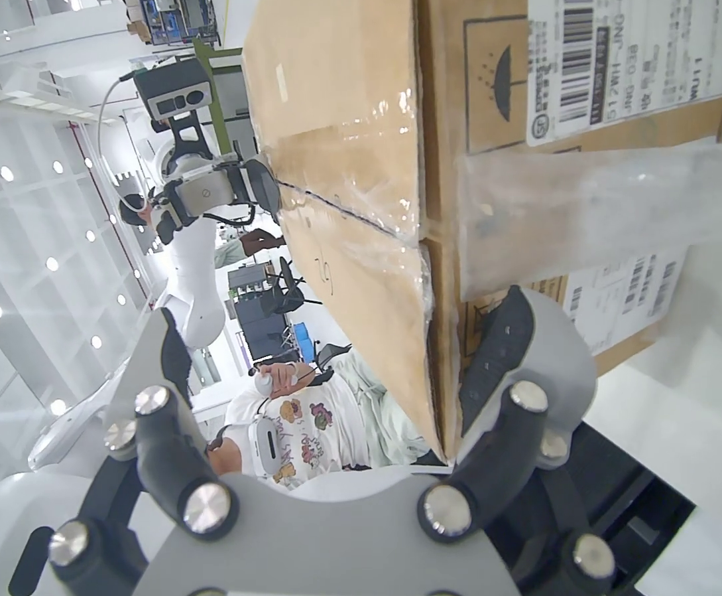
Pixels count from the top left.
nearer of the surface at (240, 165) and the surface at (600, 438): The surface at (240, 165).
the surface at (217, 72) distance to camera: 1559 millimeters.
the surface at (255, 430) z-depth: 928 millimeters.
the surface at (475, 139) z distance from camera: 92 millimeters.
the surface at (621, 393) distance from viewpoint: 236 millimeters.
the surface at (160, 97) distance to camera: 268 millimeters.
